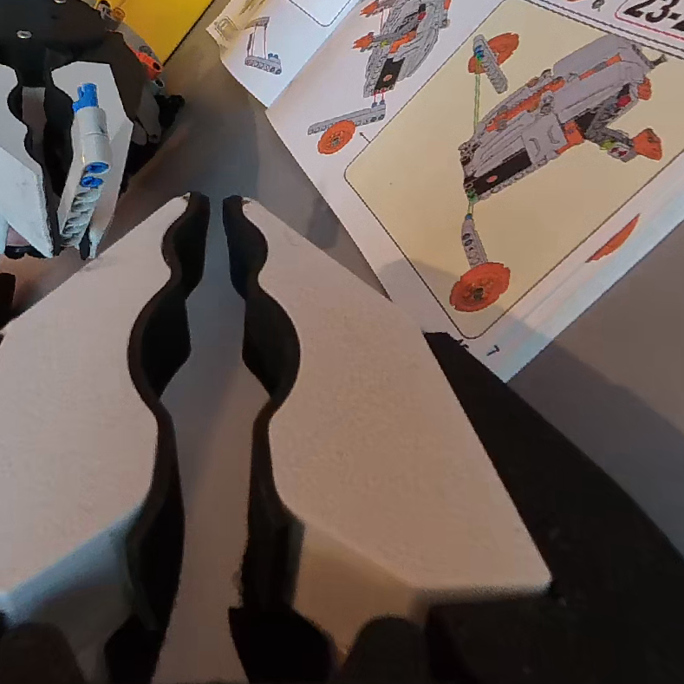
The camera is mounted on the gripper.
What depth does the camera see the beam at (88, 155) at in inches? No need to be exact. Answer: About 6 inches.
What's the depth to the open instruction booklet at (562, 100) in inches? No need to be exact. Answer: The open instruction booklet at (562, 100) sits about 7 inches away.
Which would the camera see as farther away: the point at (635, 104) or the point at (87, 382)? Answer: The point at (635, 104) is the farther one.
